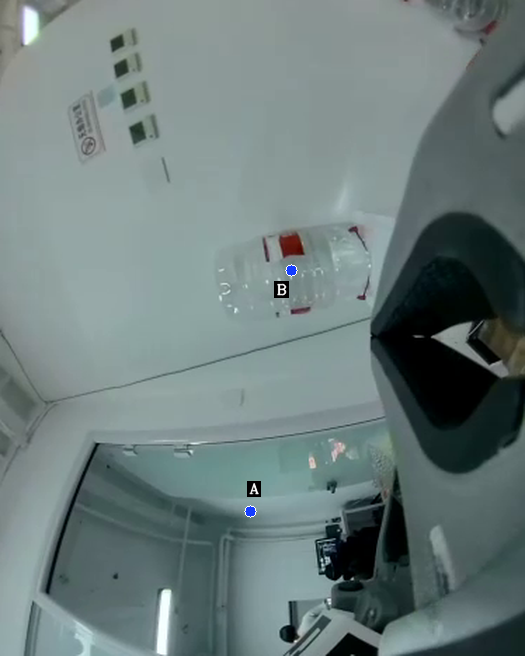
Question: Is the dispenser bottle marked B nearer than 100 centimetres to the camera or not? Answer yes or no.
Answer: yes

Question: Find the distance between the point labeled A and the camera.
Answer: 259.9 centimetres, roughly.

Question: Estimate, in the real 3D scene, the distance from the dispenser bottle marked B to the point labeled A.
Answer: Looks like 359.7 centimetres.

